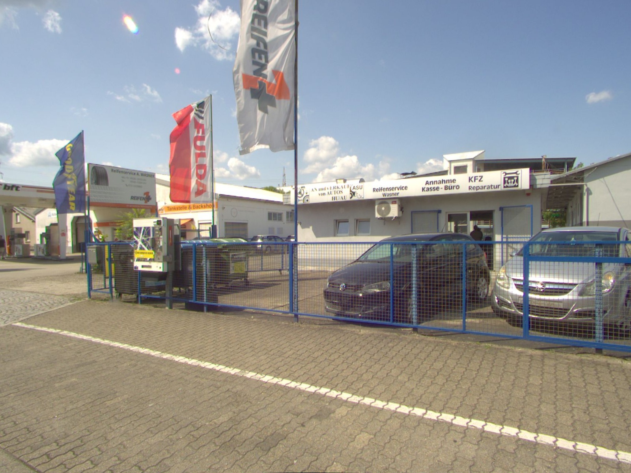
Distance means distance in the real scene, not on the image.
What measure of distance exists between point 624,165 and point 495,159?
46640 mm

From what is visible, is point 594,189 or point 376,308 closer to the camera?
point 376,308

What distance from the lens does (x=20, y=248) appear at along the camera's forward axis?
1212 inches

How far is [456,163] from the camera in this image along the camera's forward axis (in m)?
74.7

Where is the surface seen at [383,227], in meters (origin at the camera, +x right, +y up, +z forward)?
(2.71, 0.35, 15.36)

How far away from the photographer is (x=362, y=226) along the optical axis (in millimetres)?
16132

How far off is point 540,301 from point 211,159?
1075cm

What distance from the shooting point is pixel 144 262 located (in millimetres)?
7777

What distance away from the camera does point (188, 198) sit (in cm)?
1299

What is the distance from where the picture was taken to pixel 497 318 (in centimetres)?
643

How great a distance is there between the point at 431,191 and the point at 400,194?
113 cm

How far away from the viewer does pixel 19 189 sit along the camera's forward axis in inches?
992

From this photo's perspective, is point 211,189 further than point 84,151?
No

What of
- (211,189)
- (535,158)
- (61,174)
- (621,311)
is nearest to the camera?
(621,311)

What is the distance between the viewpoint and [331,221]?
16581 millimetres

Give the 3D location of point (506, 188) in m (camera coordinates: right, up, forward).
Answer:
(6.13, 1.48, 12.52)

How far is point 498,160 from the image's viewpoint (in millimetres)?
71794

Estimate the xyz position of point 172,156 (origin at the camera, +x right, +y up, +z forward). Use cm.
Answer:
(-463, 250, 1249)

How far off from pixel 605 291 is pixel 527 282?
118 cm

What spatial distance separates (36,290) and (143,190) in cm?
409

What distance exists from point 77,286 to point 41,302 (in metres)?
3.28

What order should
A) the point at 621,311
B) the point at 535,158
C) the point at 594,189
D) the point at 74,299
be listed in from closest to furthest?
the point at 621,311 → the point at 74,299 → the point at 594,189 → the point at 535,158

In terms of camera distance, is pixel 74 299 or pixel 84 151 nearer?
pixel 74 299
